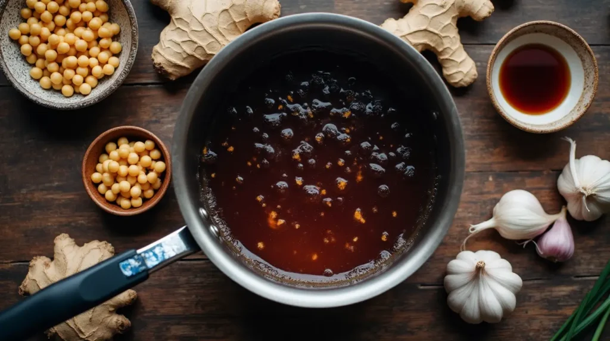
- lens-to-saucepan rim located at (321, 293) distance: 530 millimetres
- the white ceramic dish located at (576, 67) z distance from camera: 609 millimetres
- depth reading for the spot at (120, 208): 590 millimetres
